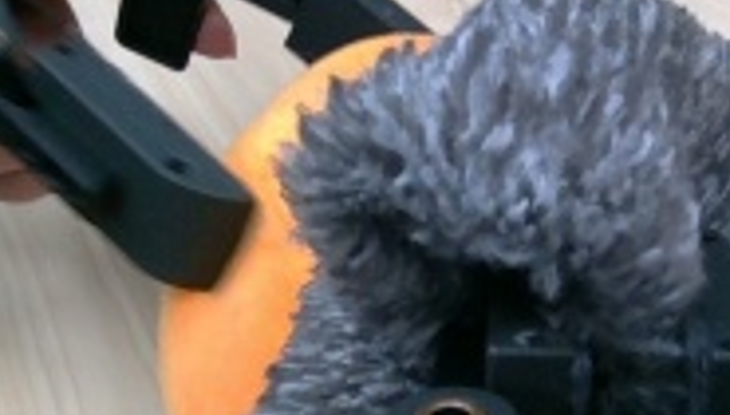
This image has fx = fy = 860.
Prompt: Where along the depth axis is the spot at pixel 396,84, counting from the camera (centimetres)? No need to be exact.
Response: About 8 centimetres.

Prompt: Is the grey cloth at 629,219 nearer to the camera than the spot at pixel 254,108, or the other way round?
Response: The grey cloth at 629,219.

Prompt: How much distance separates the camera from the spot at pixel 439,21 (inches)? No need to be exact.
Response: About 15 inches.

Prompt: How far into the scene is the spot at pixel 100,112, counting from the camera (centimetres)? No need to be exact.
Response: About 14 centimetres.

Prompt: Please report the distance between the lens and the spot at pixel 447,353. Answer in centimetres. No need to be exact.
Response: About 9 centimetres.

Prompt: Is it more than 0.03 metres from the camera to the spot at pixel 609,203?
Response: Yes.

